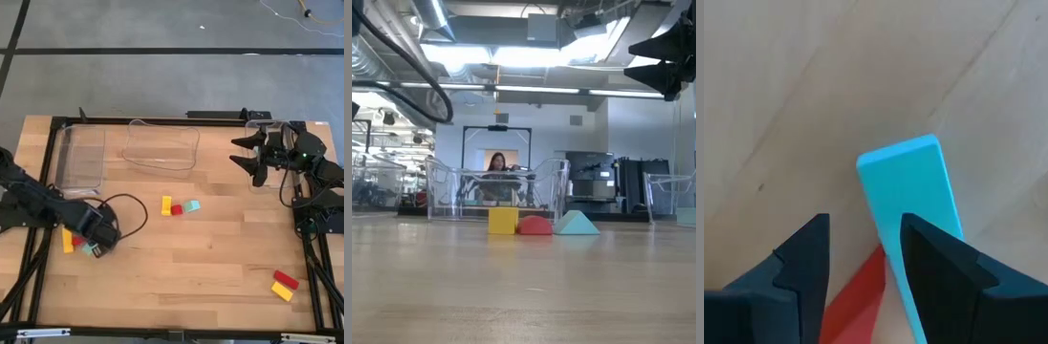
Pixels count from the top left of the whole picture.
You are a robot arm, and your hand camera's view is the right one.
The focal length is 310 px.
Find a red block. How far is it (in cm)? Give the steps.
Location: (857, 296)
Opposite edges: (840, 291), (881, 302)
Size in pixels = √((881 - 840)² + (302 - 291)²) = 42 px
True size ≈ 2.2 cm
Distance = focal length × true size / size in pixels = 310 × 2.2 / 42 = 16.2 cm
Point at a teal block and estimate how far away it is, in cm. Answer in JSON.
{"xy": [912, 195], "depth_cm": 11.7}
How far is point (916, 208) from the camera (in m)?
0.119
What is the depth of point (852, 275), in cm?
15.9
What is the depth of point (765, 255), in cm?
16.0
